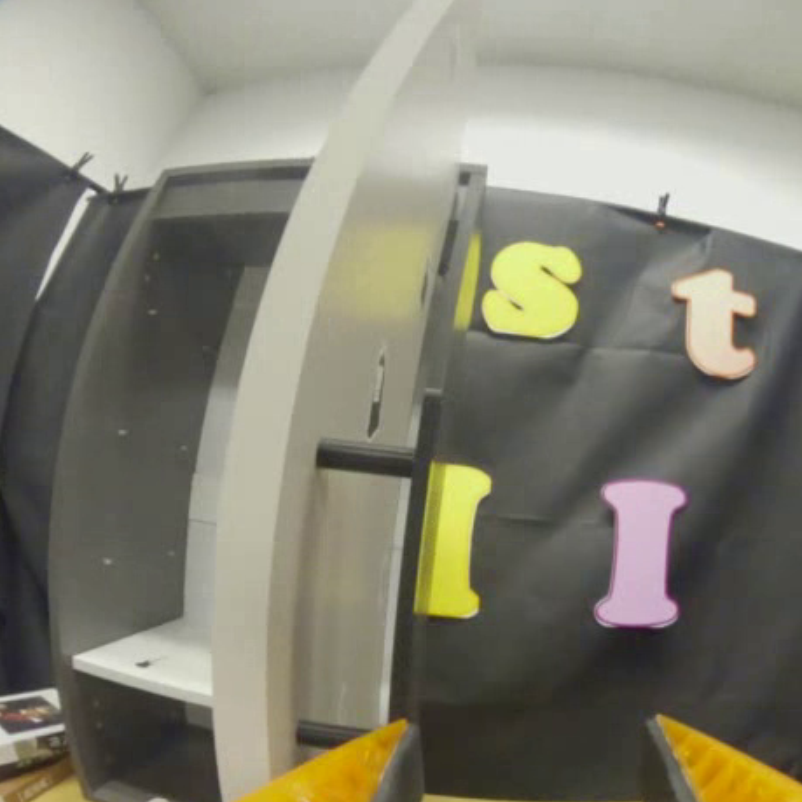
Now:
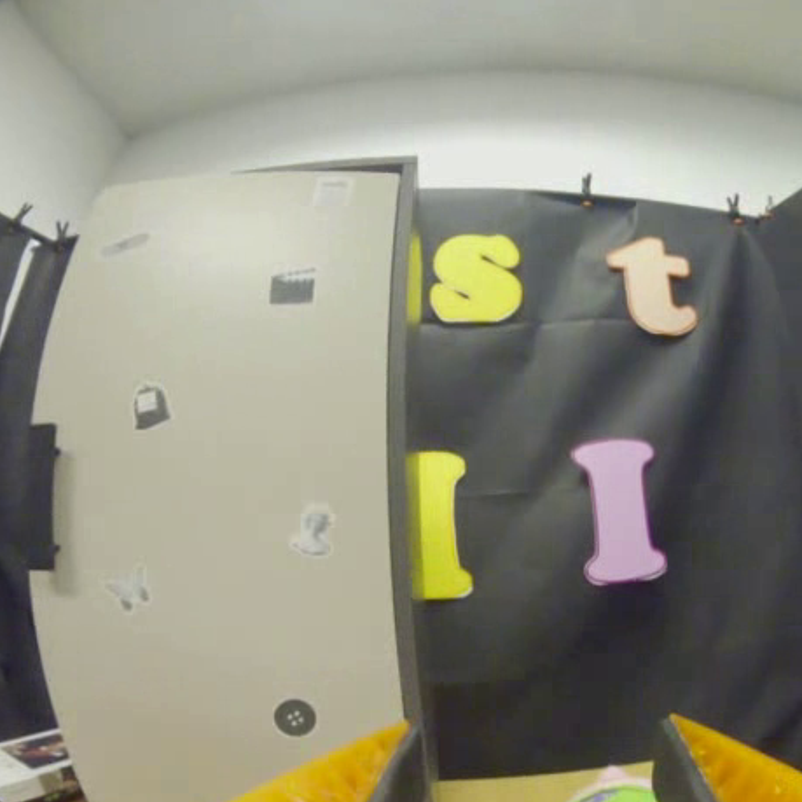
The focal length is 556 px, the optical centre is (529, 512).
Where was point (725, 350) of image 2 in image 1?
[779, 401]
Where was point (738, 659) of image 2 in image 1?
[730, 716]
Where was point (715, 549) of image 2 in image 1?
[730, 605]
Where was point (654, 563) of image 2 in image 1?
[666, 612]
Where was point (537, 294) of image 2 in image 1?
[593, 315]
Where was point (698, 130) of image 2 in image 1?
[787, 162]
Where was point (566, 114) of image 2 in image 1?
[655, 127]
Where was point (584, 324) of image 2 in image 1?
[637, 353]
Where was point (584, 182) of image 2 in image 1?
[661, 202]
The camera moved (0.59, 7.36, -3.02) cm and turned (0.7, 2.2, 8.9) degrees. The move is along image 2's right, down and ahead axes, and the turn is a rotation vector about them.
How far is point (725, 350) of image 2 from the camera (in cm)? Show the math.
In image 1: (779, 401)
Lens distortion: too large to triangulate
Estimated depth: about 111.9 cm
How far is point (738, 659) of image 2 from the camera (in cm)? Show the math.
In image 1: (730, 716)
Lens distortion: too large to triangulate
Estimated depth: about 108.5 cm
